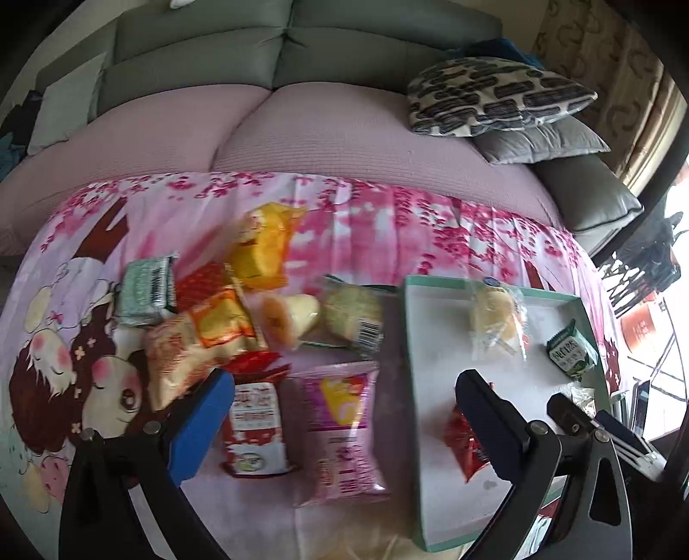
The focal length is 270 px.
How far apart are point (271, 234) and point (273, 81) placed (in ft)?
2.538

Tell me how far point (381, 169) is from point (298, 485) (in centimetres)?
39.8

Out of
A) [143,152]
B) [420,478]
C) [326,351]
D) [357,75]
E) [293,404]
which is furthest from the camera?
[357,75]

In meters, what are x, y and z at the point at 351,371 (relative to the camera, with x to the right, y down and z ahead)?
(0.006, 0.053, 0.181)

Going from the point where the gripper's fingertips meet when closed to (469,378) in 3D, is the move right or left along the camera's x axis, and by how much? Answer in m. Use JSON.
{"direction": "right", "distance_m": 0.050}

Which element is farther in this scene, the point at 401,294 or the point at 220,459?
the point at 401,294

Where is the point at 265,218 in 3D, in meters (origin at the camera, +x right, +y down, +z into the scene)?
(-0.067, -0.066, 0.212)

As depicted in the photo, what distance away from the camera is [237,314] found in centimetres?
16.7

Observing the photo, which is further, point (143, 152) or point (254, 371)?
point (143, 152)

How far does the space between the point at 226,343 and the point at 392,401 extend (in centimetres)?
13.0

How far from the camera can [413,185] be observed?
363 mm

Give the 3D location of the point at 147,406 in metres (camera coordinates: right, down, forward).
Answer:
(-0.158, 0.088, 0.156)

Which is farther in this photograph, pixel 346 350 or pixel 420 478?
pixel 346 350

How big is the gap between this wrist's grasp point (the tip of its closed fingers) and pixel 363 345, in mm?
66

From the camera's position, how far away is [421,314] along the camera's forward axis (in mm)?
236

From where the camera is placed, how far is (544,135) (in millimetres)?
374

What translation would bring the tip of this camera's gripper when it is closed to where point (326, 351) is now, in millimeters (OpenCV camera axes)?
(-13, 9, 77)

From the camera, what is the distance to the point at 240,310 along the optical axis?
0.173m

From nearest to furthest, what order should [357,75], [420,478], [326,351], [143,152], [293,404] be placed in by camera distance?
[420,478], [293,404], [326,351], [143,152], [357,75]

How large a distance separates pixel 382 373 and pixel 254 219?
6.53 inches

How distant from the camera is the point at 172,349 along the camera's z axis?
0.142 metres

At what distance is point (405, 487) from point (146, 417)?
0.210m

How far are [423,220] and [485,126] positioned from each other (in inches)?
11.90

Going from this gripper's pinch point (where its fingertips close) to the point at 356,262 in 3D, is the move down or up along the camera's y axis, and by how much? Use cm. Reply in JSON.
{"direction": "up", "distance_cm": 6.8}

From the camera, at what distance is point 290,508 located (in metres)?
0.140

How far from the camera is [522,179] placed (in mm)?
435

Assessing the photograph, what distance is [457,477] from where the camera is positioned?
0.163m
